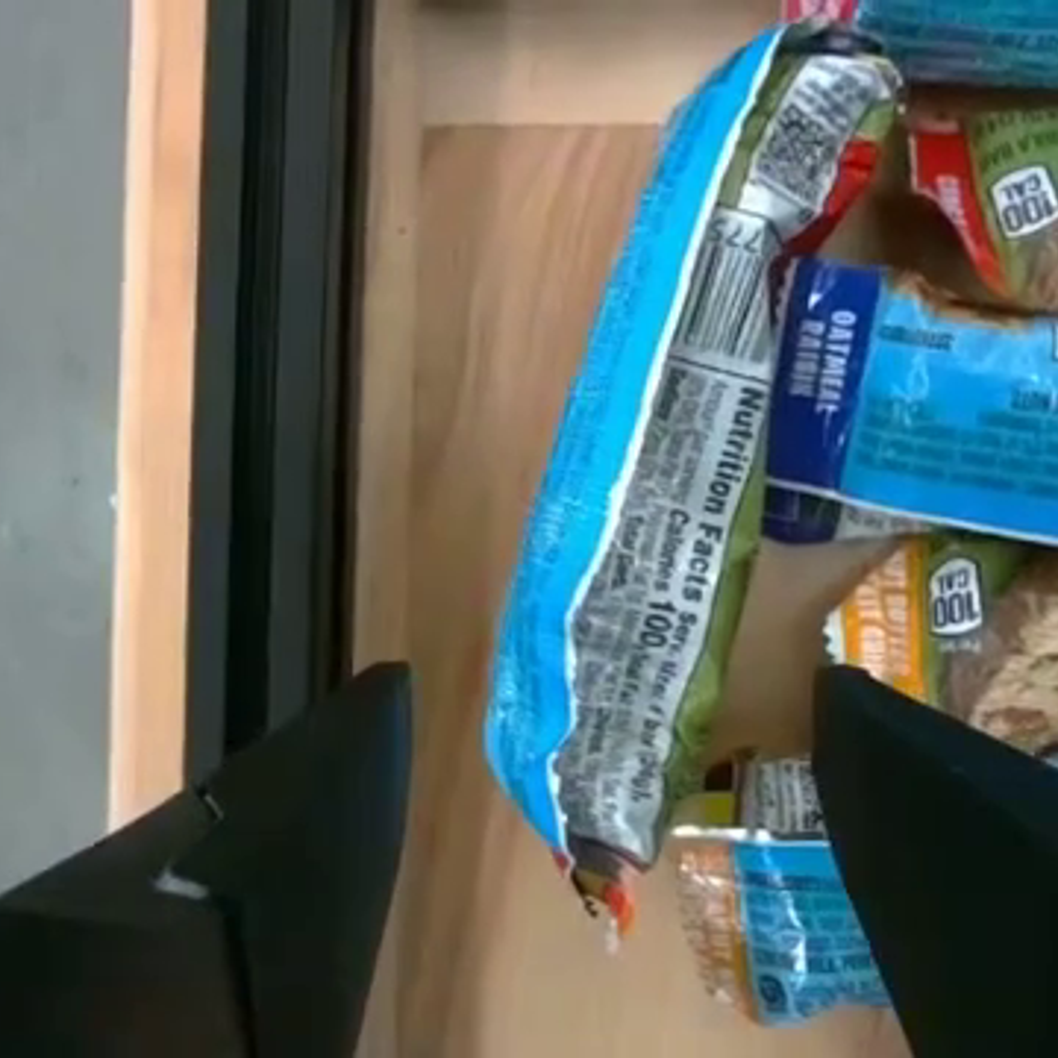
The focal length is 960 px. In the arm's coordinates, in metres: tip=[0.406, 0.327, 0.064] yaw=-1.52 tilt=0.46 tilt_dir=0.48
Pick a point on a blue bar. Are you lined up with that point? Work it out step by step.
Blue bar: pixel (653, 504)
Where the gripper would land: (628, 690)
Gap right in the image ≈ 0.004 m
Gap up in the image ≈ 0.024 m
Image right, in the arm's axes = (cos(yaw), sin(yaw)) = (cos(-1.52), sin(-1.52)) = (0.051, -0.999)
Image up, in the arm's axes = (-sin(yaw), cos(yaw)) = (0.999, 0.051)
Move = gap right × image right + gap up × image up = 0.004 × (0.051, -0.999) + 0.024 × (0.999, 0.051) = (0.024, -0.003) m
Target = tip + move = (0.406, 0.327) + (0.024, -0.003) = (0.430, 0.324) m
Length of the move = √(0.024² + (-0.003)²) = 0.024 m
Lined up (within 0.02 m)? 0.024 ≥ 0.02, so no
